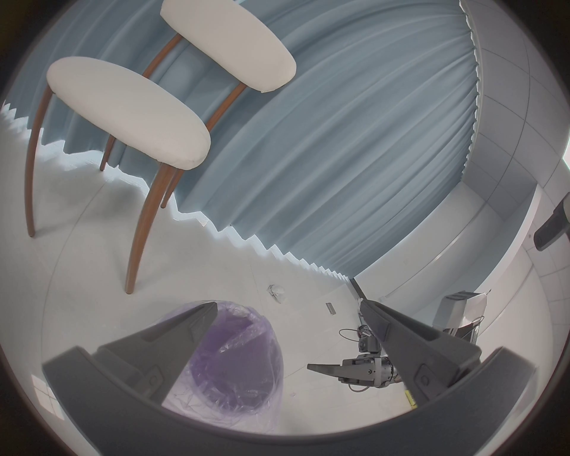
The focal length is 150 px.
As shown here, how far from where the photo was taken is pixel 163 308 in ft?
1.18

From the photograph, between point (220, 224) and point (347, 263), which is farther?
point (347, 263)

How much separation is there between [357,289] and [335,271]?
0.90 meters

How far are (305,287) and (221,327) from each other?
99.6 cm

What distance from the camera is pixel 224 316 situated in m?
0.29

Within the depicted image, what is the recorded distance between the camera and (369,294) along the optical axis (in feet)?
7.57

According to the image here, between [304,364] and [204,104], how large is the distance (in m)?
1.21

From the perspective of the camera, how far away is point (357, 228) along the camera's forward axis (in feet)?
4.40

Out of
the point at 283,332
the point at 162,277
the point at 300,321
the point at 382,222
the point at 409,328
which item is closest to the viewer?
the point at 409,328

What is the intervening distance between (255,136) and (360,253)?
1.80 meters

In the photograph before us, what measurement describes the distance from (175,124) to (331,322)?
4.661ft

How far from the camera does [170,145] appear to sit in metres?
0.16

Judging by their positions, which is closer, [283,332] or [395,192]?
[283,332]

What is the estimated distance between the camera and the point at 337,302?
4.799 feet

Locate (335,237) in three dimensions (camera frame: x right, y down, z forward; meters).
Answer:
(0.443, 0.076, 1.322)

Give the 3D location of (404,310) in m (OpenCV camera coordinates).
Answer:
(1.908, 1.301, 1.881)

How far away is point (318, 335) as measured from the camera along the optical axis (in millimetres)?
860

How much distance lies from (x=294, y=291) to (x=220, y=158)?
35.77 inches

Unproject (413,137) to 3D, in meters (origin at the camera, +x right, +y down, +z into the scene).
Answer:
(0.906, -0.642, 0.788)

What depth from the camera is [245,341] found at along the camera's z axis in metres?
0.27

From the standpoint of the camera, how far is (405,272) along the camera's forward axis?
2.07 metres

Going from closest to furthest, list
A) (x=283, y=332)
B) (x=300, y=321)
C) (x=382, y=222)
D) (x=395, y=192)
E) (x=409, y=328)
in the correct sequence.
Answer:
1. (x=409, y=328)
2. (x=283, y=332)
3. (x=300, y=321)
4. (x=395, y=192)
5. (x=382, y=222)

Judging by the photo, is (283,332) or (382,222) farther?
(382,222)
